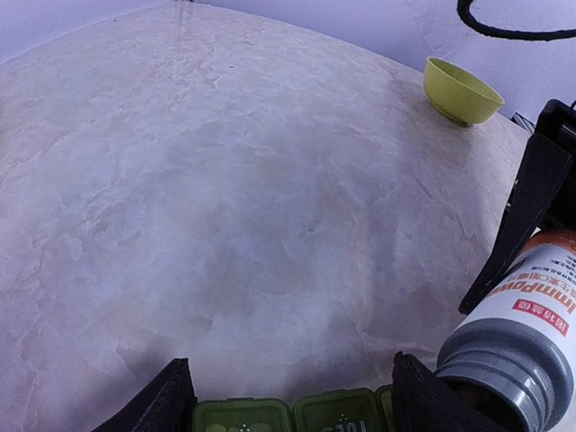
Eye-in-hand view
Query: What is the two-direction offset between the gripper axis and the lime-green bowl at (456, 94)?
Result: Roughly 18.8 cm to the right and 7.6 cm up.
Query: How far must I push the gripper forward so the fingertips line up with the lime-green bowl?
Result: It's 27.1 cm.
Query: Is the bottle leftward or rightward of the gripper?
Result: Right!
